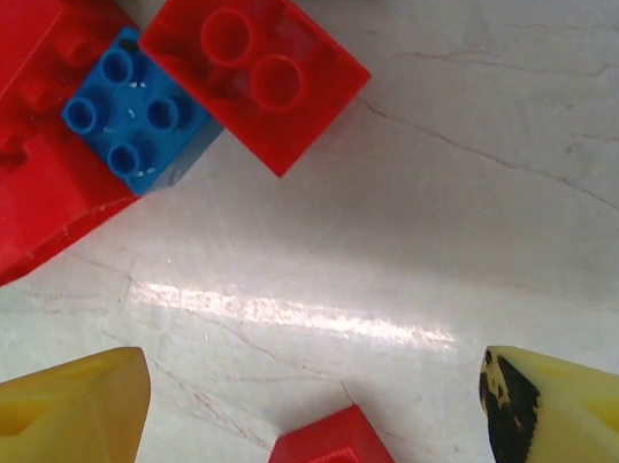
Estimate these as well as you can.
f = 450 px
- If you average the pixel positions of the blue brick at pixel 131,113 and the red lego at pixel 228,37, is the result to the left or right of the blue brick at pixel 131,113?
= right
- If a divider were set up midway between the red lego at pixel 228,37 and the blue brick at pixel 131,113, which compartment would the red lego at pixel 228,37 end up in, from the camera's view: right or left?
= right
